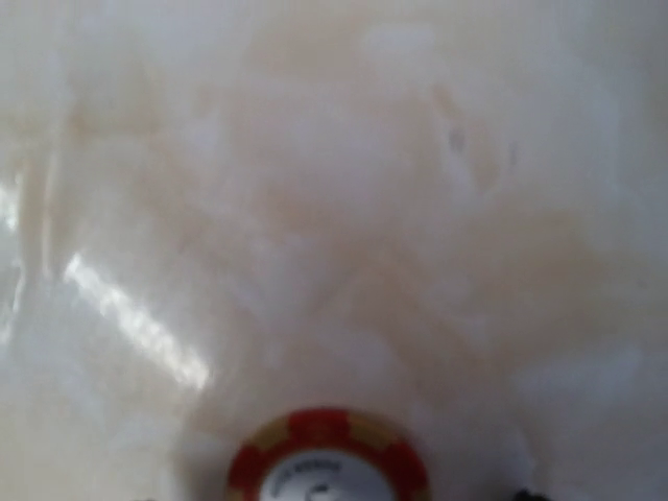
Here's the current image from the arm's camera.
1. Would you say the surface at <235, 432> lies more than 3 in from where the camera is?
Yep
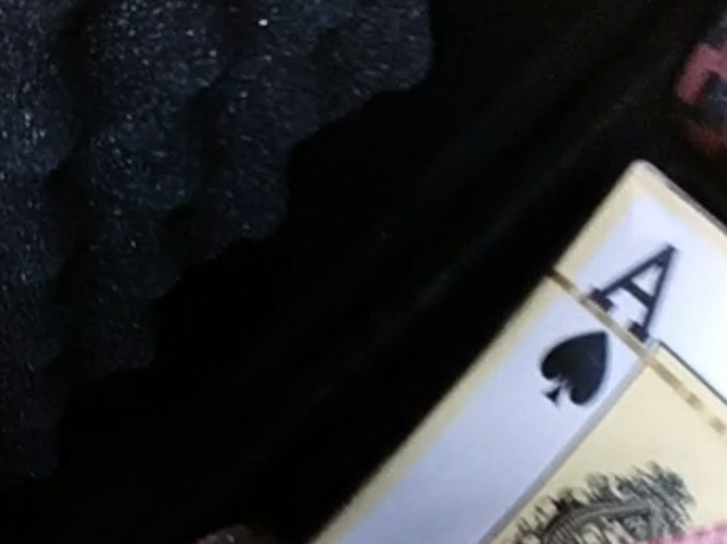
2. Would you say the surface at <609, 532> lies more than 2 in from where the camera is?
Yep
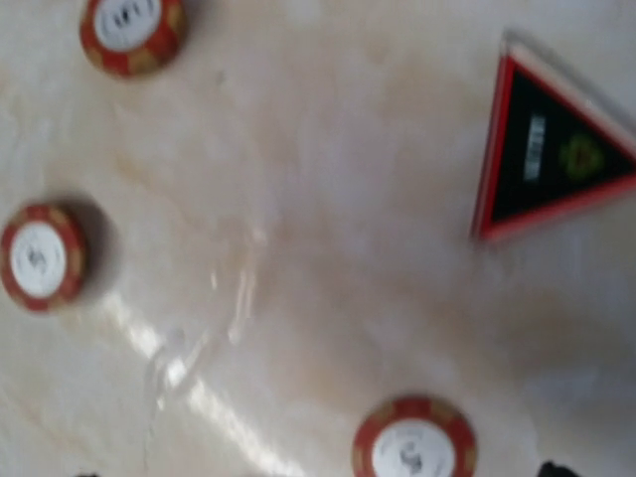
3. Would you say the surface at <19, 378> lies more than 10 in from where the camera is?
Nope
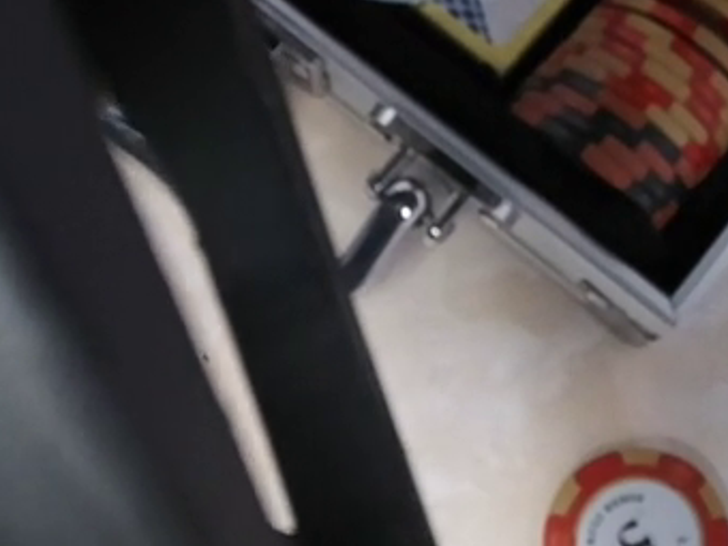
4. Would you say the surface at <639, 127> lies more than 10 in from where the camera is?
Nope
